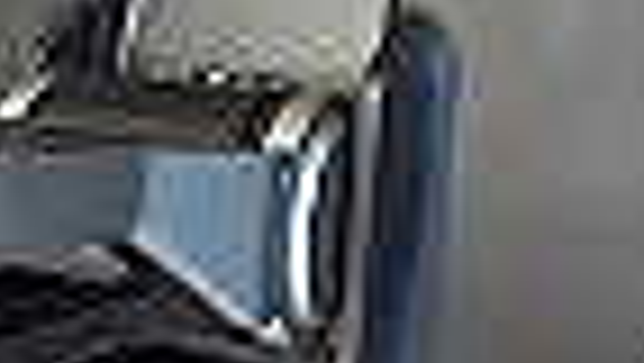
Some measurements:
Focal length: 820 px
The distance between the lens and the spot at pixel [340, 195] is 379 mm.
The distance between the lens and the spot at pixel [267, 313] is 350 mm.
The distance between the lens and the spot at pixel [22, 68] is 515 mm.
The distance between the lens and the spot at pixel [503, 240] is 396 mm.
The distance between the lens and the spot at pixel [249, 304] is 339 mm.
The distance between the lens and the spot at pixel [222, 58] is 502 mm.
